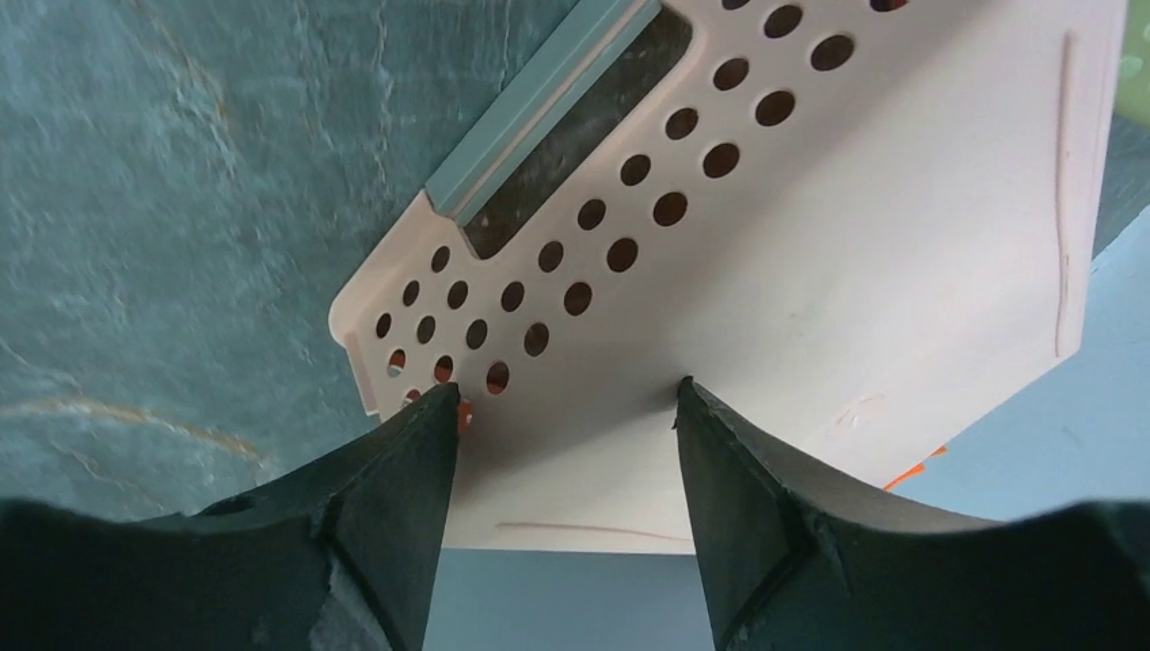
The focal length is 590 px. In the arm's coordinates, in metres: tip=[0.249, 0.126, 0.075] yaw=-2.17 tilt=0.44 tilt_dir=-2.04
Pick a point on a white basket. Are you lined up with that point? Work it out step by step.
White basket: pixel (856, 288)
Going straight down, the gripper lands at: (565, 393)
Gap right in the image ≈ 0.072 m
Gap up in the image ≈ 0.022 m
Image right, in the arm's axes = (cos(yaw), sin(yaw)) = (cos(-2.17), sin(-2.17)) = (-0.564, -0.826)
Image up, in the arm's axes = (-sin(yaw), cos(yaw)) = (0.826, -0.564)
Move = gap right × image right + gap up × image up = 0.072 × (-0.564, -0.826) + 0.022 × (0.826, -0.564) = (-0.022, -0.072) m
New position = tip + move = (0.249, 0.126) + (-0.022, -0.072) = (0.227, 0.054) m
Length of the move = √((-0.022)² + (-0.072)²) = 0.075 m
Lined up (within 0.02 m)? 0.075 ≥ 0.02, so no
